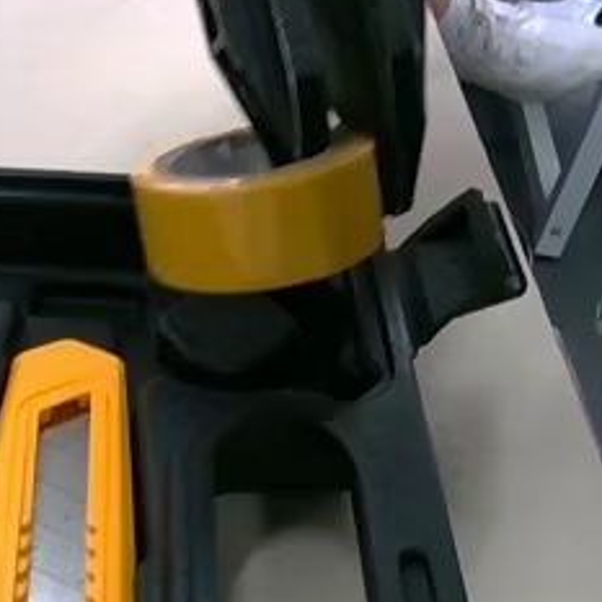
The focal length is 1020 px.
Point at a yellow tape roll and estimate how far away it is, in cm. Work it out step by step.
Pixel: (231, 223)
Edge pixels: (140, 226), (379, 194)
Apparent size = sqrt((379 - 140)^2 + (226 - 194)^2) = 241 px
True size ≈ 4.2 cm
Distance = focal length * true size / apparent size = 1020 * 4.2 / 241 = 17.8 cm
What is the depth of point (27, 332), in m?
0.212
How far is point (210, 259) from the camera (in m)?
0.175
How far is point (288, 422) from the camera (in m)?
0.188
